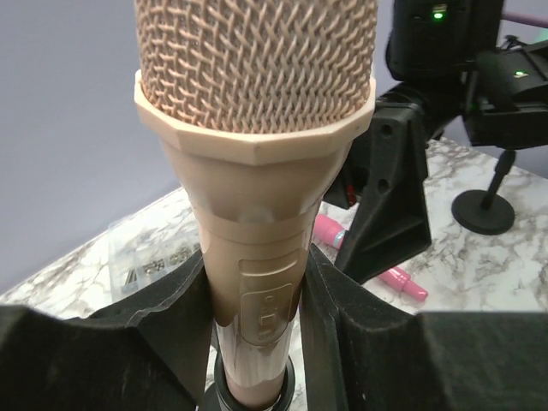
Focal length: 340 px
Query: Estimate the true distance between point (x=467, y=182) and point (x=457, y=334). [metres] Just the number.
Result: 0.794
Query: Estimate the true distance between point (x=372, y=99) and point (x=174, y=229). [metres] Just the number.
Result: 0.683
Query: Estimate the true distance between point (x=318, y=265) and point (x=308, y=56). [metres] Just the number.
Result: 0.071
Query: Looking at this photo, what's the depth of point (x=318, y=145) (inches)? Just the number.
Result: 2.5
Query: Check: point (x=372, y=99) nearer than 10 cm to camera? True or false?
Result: true
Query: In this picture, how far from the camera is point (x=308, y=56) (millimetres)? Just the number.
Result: 57
